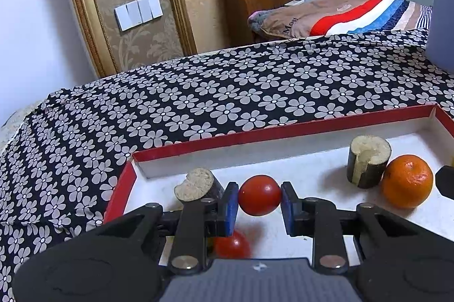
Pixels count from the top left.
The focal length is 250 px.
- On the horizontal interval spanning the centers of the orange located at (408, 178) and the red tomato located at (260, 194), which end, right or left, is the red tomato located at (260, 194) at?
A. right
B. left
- B
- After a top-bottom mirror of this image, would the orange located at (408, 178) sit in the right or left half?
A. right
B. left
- A
